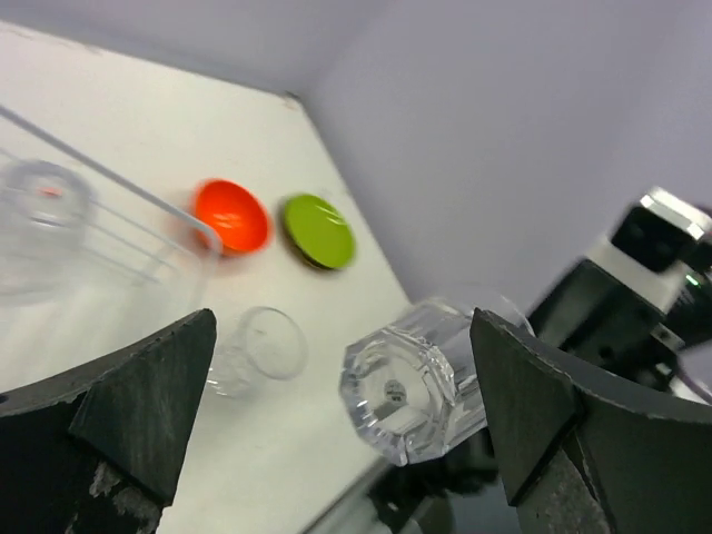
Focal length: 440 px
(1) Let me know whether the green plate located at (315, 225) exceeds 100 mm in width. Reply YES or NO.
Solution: YES
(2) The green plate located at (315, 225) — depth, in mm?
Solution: Depth: 757 mm.
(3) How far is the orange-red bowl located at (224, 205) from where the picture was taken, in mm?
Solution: I'd say 591 mm.
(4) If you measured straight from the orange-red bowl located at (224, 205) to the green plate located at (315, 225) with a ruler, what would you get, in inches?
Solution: That's roughly 7.8 in.
